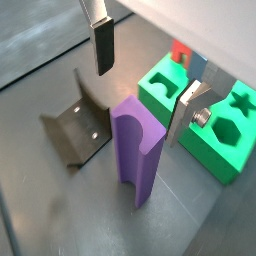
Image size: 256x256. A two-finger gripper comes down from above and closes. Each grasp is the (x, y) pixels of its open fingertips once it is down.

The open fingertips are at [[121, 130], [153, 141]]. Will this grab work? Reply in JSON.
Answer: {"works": false, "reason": "too_narrow"}

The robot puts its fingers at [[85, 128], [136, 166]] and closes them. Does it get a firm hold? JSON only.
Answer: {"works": false, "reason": "finger_hits_object"}

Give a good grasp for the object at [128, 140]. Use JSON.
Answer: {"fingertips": [[109, 125], [167, 147]]}

